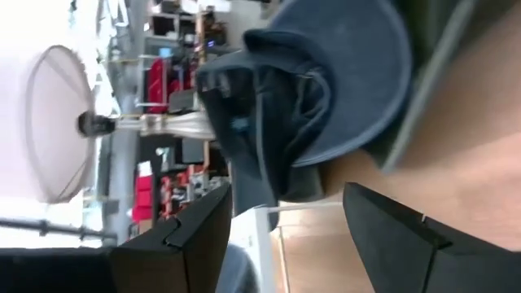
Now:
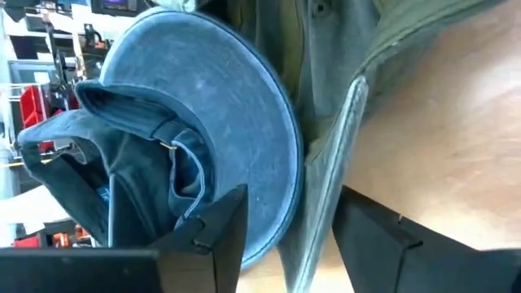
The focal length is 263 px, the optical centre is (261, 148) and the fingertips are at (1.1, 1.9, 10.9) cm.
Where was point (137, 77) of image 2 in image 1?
[292, 26]
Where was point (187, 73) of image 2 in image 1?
[331, 22]
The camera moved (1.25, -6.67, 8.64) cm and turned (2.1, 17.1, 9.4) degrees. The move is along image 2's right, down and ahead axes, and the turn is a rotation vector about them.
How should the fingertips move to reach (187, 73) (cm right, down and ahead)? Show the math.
Match in image 1: (331, 22)
Lens distortion: small
With the camera's turn undone = (331, 22) rotated by (-2.1, -17.1, -9.4) degrees = (231, 33)
Disparity in x = 231 - 187 = 44 px
Pixels from centre = 231 - 261 = -30 px
Depth = (focal length * move right - pixels from centre * move ahead) / disparity = (263 * 1.25 - (-30) * 8.64) / 44 = (328.75 - (-259.2)) / 44 = 587.95 / 44 = 13.4 cm
Right of the camera = (x - centre x) * depth / focal length = (187 - 261) * 13.4 / 263 = -3.8 cm
Down from the camera = (y - centre y) * depth / focal length = (73 - 148) * 13.4 / 263 = -3.8 cm
Offset = (right, down, depth) - fingertips = (-3.8, -3.8, 13.4) - (1.1, 1.9, 10.9) = (-4.9, -5.7, 2.5) cm
Between the fingers? no
